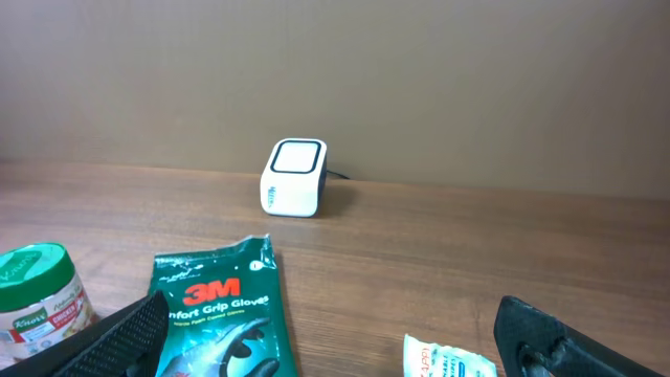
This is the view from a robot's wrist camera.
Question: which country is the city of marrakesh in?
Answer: morocco

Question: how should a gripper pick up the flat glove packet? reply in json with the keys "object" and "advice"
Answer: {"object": "glove packet", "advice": "pinch it by an edge and lift gently, since the packaging looks thin and could bend or slip"}

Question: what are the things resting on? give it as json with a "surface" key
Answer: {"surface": "brown wood-look tabletop"}

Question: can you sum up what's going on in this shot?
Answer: a few items are spread out on a table in front of a plain wall, including a jar, a packet of gloves, a small white device with a dark-edged top and a partly visible pale packet. dark gripper fingers poke in from the lower left and lower right, and nothing seems to be held yet.

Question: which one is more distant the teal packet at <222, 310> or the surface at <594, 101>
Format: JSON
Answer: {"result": "surface at <594, 101>"}

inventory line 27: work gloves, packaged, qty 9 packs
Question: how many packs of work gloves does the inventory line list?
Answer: 9 packs

